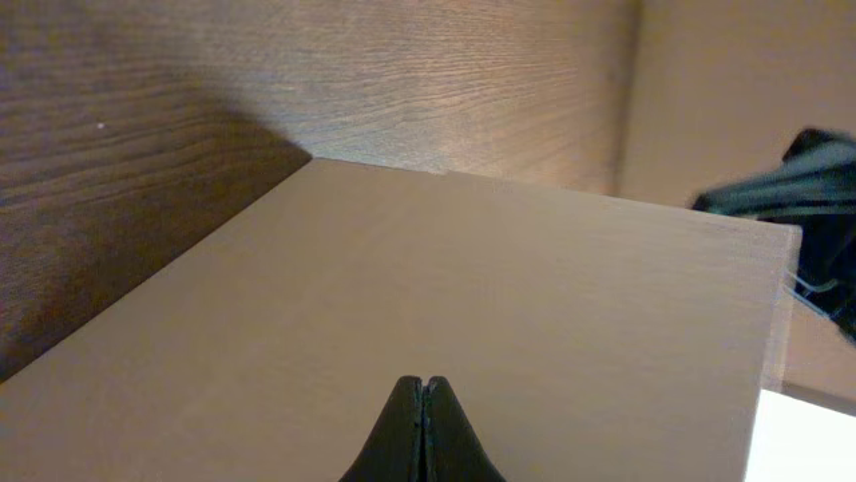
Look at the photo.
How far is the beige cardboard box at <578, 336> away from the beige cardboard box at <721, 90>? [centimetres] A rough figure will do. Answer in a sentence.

The distance is about 81cm.

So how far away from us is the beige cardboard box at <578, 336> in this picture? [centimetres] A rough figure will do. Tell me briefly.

Roughly 12cm from the viewpoint.

